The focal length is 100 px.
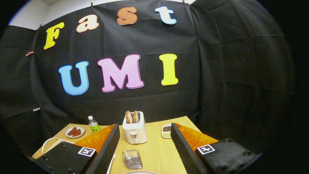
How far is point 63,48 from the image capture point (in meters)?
0.61

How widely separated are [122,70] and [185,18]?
35.13 inches

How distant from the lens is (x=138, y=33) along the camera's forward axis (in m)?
0.76

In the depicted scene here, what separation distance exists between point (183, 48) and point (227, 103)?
2.234 feet

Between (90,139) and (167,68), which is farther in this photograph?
(167,68)

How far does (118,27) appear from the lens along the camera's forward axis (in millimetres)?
716

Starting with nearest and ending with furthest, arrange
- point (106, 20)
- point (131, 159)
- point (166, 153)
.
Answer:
1. point (131, 159)
2. point (166, 153)
3. point (106, 20)

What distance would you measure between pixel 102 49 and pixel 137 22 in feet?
1.32

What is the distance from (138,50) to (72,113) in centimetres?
88.8

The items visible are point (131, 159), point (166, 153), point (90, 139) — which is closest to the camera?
point (90, 139)

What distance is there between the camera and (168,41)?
829mm

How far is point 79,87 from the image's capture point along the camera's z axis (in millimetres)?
700

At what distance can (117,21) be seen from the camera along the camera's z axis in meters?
0.71

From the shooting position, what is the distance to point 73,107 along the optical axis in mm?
710

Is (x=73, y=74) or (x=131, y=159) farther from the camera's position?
(x=73, y=74)

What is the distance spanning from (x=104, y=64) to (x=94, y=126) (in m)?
0.52

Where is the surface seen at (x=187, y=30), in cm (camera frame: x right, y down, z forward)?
(34.1, -62.7, 85.8)

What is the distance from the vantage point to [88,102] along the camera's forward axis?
0.73 metres

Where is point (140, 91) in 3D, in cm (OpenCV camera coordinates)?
(-11.2, 4.5, 82.0)

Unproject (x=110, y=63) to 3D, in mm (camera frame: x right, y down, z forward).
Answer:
(-328, -205, 731)

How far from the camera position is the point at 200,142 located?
0.283ft

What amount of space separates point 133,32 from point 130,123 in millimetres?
779

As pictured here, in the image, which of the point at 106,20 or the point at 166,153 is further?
the point at 106,20
